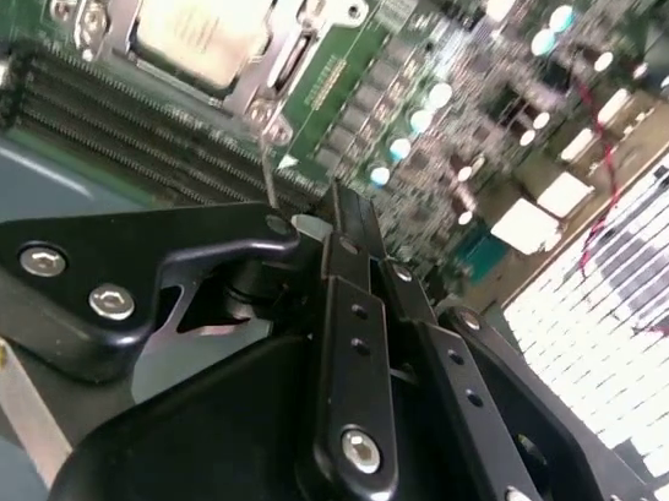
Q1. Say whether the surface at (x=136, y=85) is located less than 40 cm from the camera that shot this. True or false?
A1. true

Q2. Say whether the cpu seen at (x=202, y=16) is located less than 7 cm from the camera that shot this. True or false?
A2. false

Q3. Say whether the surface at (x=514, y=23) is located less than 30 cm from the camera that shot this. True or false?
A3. true

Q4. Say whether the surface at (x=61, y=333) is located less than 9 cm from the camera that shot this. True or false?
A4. true

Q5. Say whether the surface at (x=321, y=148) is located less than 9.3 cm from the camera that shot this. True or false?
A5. false

